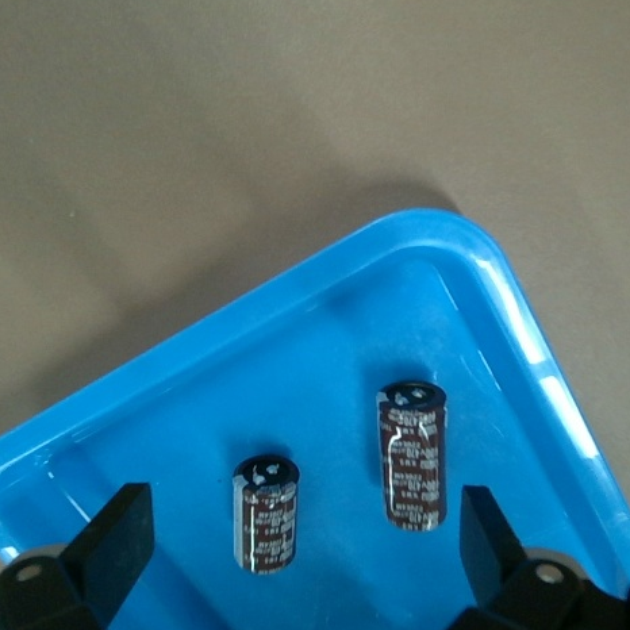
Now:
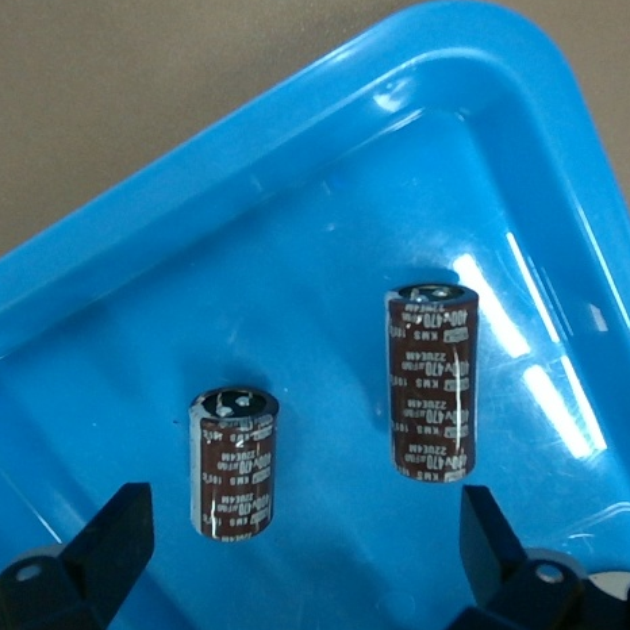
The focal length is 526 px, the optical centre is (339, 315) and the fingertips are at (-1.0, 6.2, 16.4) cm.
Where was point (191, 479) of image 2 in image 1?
[235, 527]
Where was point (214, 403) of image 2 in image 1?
[251, 473]
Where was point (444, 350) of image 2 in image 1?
[419, 440]
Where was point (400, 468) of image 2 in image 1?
[390, 520]
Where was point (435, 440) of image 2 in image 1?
[415, 501]
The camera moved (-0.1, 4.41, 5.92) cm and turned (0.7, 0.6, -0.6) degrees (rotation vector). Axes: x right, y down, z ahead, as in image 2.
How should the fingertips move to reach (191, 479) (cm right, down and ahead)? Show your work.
In image 1: (235, 527)
Lens distortion: small
Corrected for the turn = (235, 527) rotated by (-0.7, -0.6, 0.6) degrees = (226, 534)
Shift in y = 534 - 479 = 55 px
Pixels from centre = 534 - 315 = 219 px
Depth = (focal length * move down - pixels from centre * move ahead) / shift = (526 * 4.41 - 219 * 5.92) / 55 = (2319.66 - 1296.48) / 55 = 1023.18 / 55 = 18.6 cm
Right of the camera = (x - centre x) * depth / focal length = (191 - 339) * 18.6 / 526 = -5.2 cm
Down from the camera = (y - centre y) * depth / focal length = (479 - 315) * 18.6 / 526 = 5.8 cm
Offset = (right, down, depth) - fingertips = (-5.2, 5.8, 18.6) - (-1.0, 6.2, 16.4) = (-4.2, -0.4, 2.2) cm
Between the fingers? no
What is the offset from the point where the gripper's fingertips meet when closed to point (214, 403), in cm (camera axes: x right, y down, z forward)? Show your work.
In image 1: (251, 473)
Lens distortion: small
Corrected for the turn = (251, 473) rotated by (-0.7, -0.6, 0.6) degrees = (243, 479)
Shift in y = 479 - 403 = 76 px
Pixels from centre = 479 - 315 = 164 px
Depth = (focal length * move down - pixels from centre * move ahead) / shift = (526 * 4.41 - 164 * 5.92) / 76 = (2319.66 - 970.88) / 76 = 1348.78 / 76 = 17.7 cm
Right of the camera = (x - centre x) * depth / focal length = (214 - 339) * 17.7 / 526 = -4.2 cm
Down from the camera = (y - centre y) * depth / focal length = (403 - 315) * 17.7 / 526 = 3.0 cm
Offset = (right, down, depth) - fingertips = (-4.2, 3.0, 17.7) - (-1.0, 6.2, 16.4) = (-3.2, -3.2, 1.3) cm
Between the fingers? no
